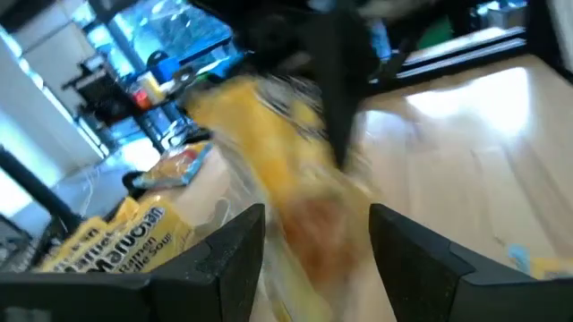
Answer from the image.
### How far away does the spot at pixel column 471, row 172 sit from the point where this was shot? Answer in centimetres.
30.0

### Depth estimate for the spot at pixel column 344, row 114, please. Answer in centimetres.
14.1

### Camera-wise, the spot at pixel column 2, row 115 or the spot at pixel column 490, row 39, which is closer?
spot at pixel column 490, row 39

### Work out how far the spot at pixel column 78, row 85 is from the camera's viewpoint. Answer in centimetres.
221.4

